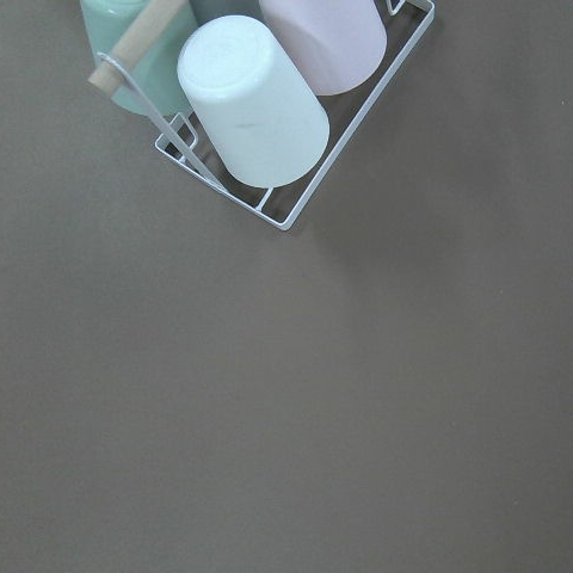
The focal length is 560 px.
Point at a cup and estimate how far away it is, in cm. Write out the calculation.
Location: (264, 119)
Endpoints: (206, 24), (298, 177)
Span in pixels = √((298 − 206)² + (177 − 24)²) = 179 px
Real span ≈ 10.1 cm
Depth = focal length × real span ÷ span in pixels = 560 × 10.1 ÷ 179 = 31.6 cm
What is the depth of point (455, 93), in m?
0.46
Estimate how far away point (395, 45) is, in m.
0.47
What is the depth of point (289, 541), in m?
0.40
